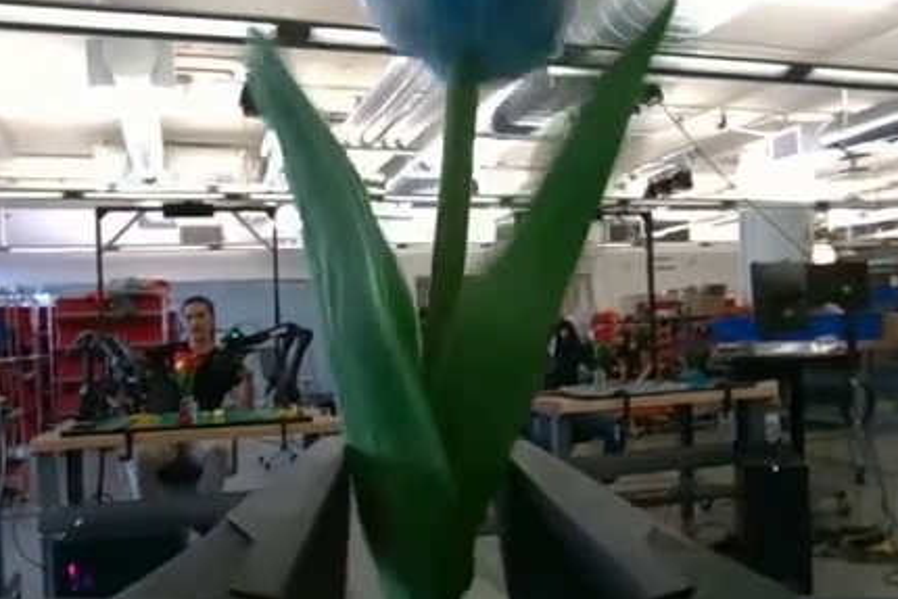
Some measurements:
[request] how do i move the hand so it points straight at the tulip seen at 462,28, left/right and up/down
(in metres) Leave out the unit. Positive means right and up.
[reply] [+0.003, +0.066]
[request] how far do my fingers have to go to hit the long leaf seen at 491,368, each way
(in metres) Leave out the unit. Count right and up and forward as positive.
[reply] [+0.006, +0.025, -0.017]
[request] From the tips of the fingers, how far forward along the approach axis is the tulip seen at 462,28? (in metres) Leave out the unit.
[reply] 0.007
